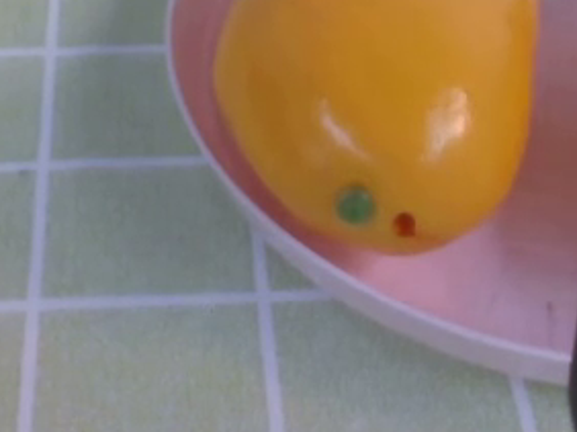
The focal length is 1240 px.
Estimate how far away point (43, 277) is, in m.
0.263
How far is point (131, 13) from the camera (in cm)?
32.7
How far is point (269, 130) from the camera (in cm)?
23.9
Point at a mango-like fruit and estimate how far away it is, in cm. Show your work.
Position in the image: (377, 46)
Edge pixels: (226, 17), (533, 76)
Span in pixels = √((533 − 226)² + (76 − 17)²) = 313 px
True span ≈ 6.4 cm
Distance from the camera = focal length × true span / span in pixels = 1240 × 6.4 / 313 = 25.4 cm
